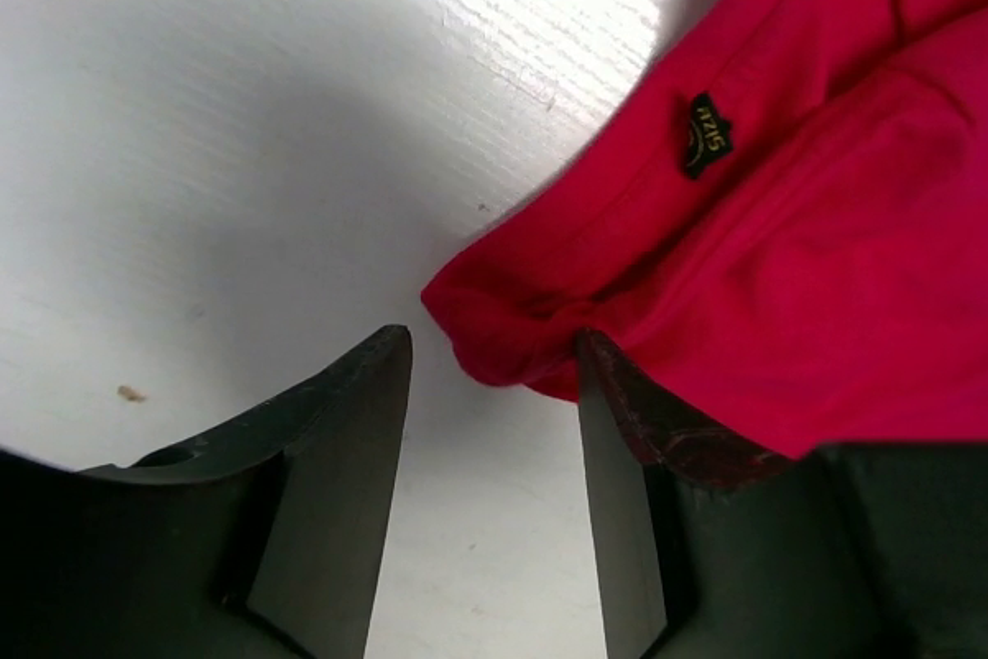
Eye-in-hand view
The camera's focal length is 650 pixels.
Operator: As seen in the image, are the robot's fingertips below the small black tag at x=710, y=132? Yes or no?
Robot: Yes.
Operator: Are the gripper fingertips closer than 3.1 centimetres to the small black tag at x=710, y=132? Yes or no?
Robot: no
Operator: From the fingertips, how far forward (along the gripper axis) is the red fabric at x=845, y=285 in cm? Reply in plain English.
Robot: Looking down the gripper's axis, the fingertips are behind the red fabric at x=845, y=285 by 3 centimetres.
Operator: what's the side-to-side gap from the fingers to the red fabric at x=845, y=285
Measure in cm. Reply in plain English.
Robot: In the left-right direction, the red fabric at x=845, y=285 is displaced from the claw by 10 centimetres to the right.
